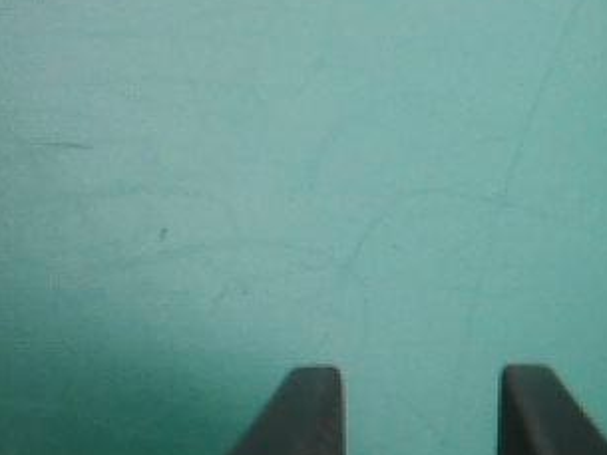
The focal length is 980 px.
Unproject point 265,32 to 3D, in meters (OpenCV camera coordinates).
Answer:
(-0.008, -0.043, 0.218)

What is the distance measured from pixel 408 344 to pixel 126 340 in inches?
2.32

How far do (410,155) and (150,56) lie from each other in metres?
0.060

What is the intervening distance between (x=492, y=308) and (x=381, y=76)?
0.193ft

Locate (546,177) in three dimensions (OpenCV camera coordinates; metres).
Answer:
(0.057, -0.012, 0.227)

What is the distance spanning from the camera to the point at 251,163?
0.213 meters

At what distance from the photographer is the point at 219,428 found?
0.669ft

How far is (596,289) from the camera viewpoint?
0.226 m

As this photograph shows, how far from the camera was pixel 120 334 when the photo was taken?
7.96 inches

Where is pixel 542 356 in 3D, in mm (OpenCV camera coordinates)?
(54, 30, 221)

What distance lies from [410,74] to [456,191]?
0.029 m

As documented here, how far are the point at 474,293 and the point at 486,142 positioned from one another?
1.40 inches

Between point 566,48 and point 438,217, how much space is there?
5.5 centimetres

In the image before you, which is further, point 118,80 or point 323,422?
point 118,80

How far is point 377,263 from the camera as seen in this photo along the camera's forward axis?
0.216 m

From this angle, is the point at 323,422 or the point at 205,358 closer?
the point at 323,422

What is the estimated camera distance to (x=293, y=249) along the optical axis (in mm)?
212

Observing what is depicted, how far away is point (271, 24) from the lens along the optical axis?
0.716 ft

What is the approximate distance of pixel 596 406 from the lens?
0.728 feet

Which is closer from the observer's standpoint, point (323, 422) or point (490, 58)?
point (323, 422)

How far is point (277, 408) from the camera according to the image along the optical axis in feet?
0.344
